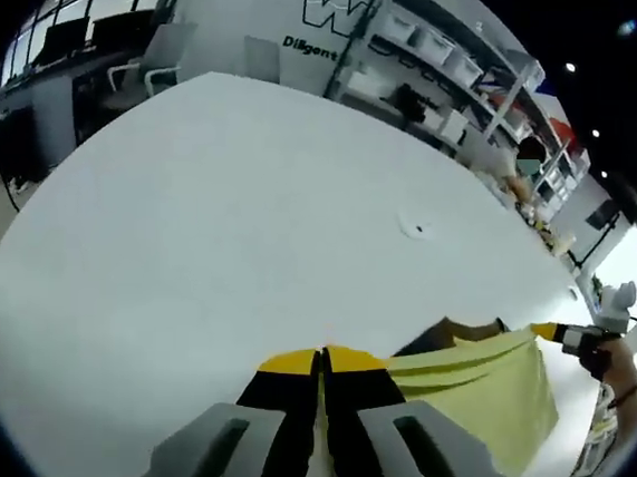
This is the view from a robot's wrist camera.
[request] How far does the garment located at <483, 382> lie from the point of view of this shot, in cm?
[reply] 14.4 cm, roughly.
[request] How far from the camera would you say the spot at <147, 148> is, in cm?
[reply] The spot at <147, 148> sits about 21.9 cm away.
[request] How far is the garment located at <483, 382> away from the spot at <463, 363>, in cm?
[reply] Roughly 3.6 cm in a straight line.
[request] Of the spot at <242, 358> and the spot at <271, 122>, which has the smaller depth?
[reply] The spot at <242, 358> is the nearer one.
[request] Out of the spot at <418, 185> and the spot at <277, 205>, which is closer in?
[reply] Pretty sure it's the spot at <277, 205>.
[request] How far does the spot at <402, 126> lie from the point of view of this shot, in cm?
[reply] I'd estimate 177.3 cm.
